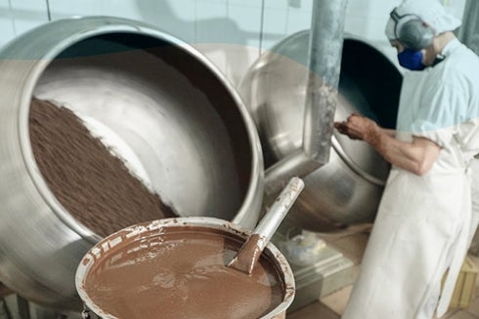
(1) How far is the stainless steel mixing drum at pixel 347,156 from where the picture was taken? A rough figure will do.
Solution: About 2.9 m from the camera.
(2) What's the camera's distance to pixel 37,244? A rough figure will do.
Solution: I'd say 2.0 m.
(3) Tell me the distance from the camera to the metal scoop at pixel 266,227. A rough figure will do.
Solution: Its depth is about 2.0 m.
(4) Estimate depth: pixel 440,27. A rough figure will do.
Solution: Roughly 2.8 m.
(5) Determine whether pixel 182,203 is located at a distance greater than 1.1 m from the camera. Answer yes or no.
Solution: Yes.
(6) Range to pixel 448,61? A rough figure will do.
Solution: The camera is 2.8 m from pixel 448,61.
